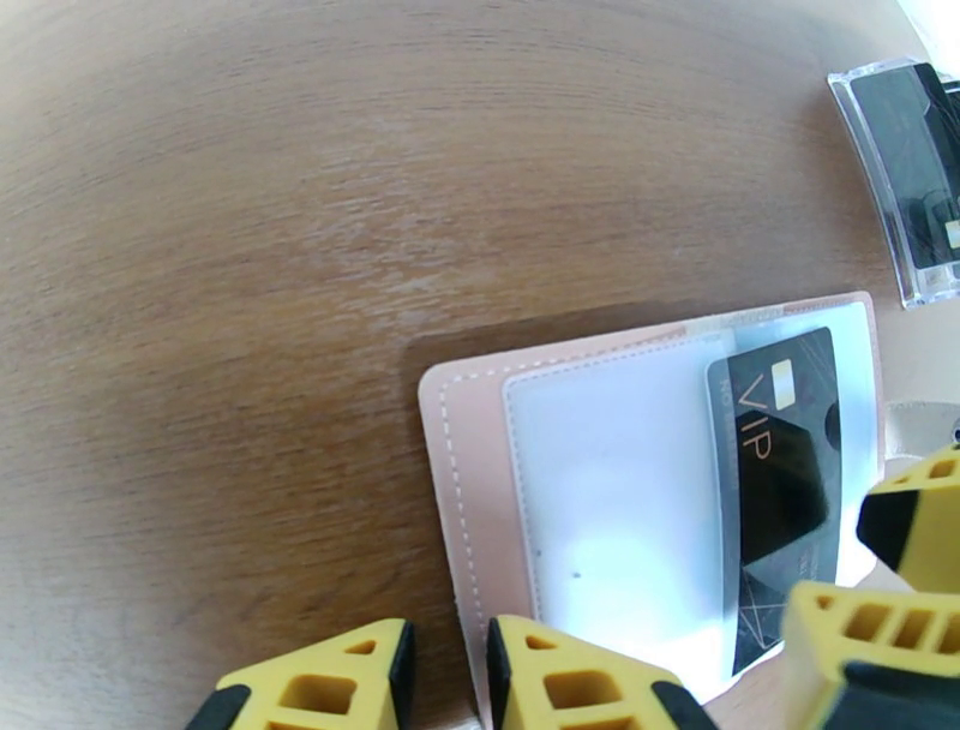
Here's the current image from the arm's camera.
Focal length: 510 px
> Say the robot moves its gripper 2.2 inches forward in the direction it's pointing. Would the fingertips end up past where they'd be level with the black VIP credit card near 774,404? Answer in JSON.
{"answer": true}
> Does moving the gripper forward 1.8 inches result in the fingertips passing the card holder near 545,437? Answer in JSON.
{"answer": true}
> As the image shows it, is the card holder near 545,437 left or right of the black VIP credit card? Answer in JSON.
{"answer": "left"}
> Can you tell me whether the gripper should move up or down in the image to get away from the black VIP credit card? Answer in JSON.
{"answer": "down"}
